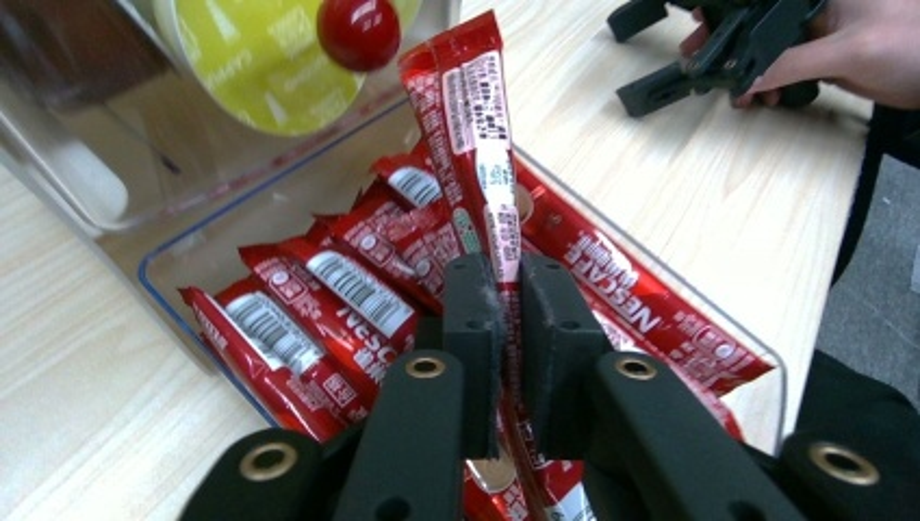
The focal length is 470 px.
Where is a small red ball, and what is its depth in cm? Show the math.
Position in the image: (359, 31)
Opposite edges: (320, 36), (400, 36)
Span in the image = 400 - 320 = 80 px
Actual span ≈ 1.7 cm
Distance = focal length · actual span / span in the image = 470 · 1.7 / 80 = 10.0 cm
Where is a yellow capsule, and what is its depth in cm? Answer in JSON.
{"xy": [261, 66], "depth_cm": 10.8}
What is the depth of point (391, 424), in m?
0.059
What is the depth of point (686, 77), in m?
0.286
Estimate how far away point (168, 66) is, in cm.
9.9
